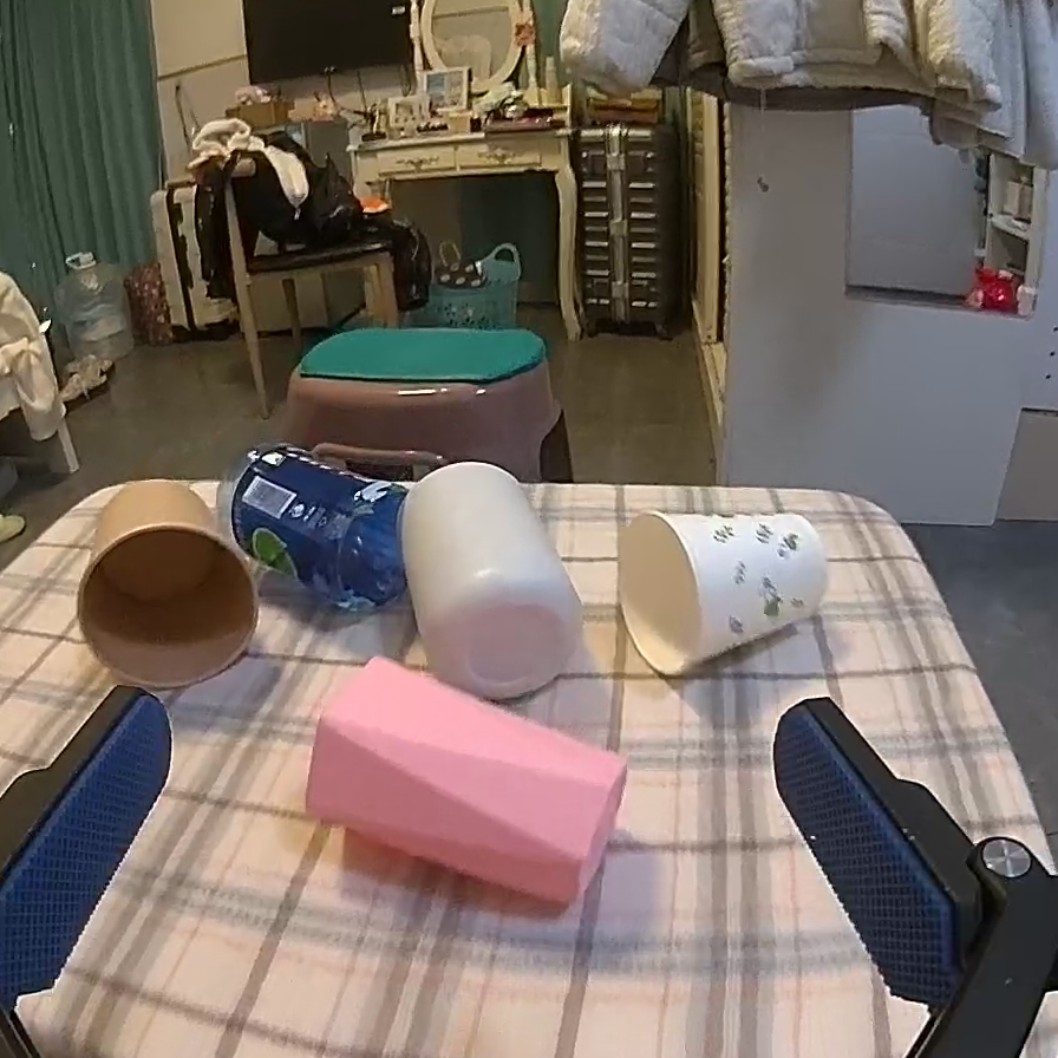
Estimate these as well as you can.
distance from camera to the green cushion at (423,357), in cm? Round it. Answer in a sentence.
The camera is separated from the green cushion at (423,357) by 89 cm.

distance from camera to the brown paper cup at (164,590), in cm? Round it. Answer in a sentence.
Measured from the camera, the brown paper cup at (164,590) is 39 cm away.

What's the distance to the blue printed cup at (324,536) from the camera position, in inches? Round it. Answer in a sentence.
In camera coordinates, the blue printed cup at (324,536) has a depth of 14 in.

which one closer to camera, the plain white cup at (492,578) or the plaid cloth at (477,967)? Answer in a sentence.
Of the two, the plain white cup at (492,578) and the plaid cloth at (477,967), the one nearest the camera is the plaid cloth.

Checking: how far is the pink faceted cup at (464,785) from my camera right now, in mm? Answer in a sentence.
In this image, the depth of the pink faceted cup at (464,785) is roughly 211 mm.

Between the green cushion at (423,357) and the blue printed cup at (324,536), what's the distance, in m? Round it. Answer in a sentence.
Taking depth into account, the green cushion at (423,357) and the blue printed cup at (324,536) are 0.57 m apart.

